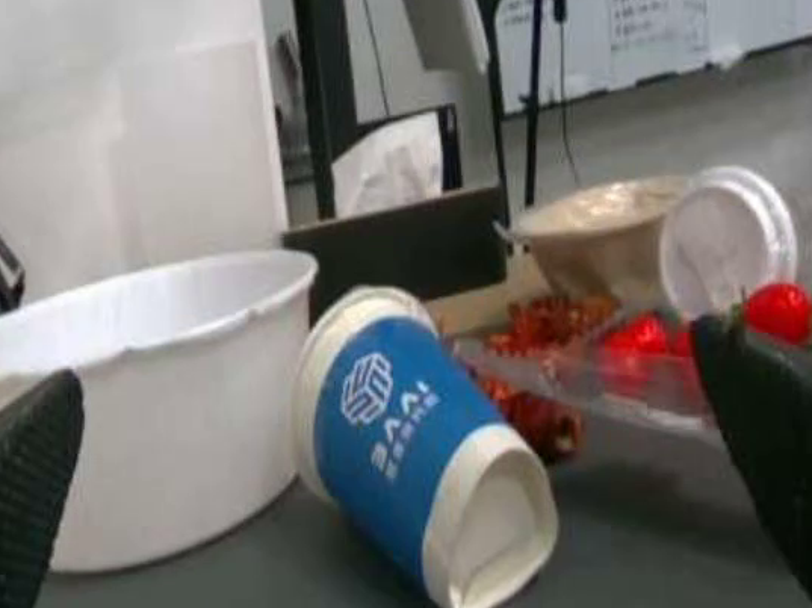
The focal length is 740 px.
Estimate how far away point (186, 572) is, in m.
0.363
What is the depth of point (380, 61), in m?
2.728
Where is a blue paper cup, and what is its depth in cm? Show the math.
Position in the image: (398, 434)
Edge pixels: (345, 510), (488, 401)
Apparent size = √((488 - 345)² + (510 - 401)²) = 180 px
Physical size ≈ 7.5 cm
Distance from the camera = focal length · physical size / apparent size = 740 · 7.5 / 180 = 30.8 cm
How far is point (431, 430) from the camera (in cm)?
29.2
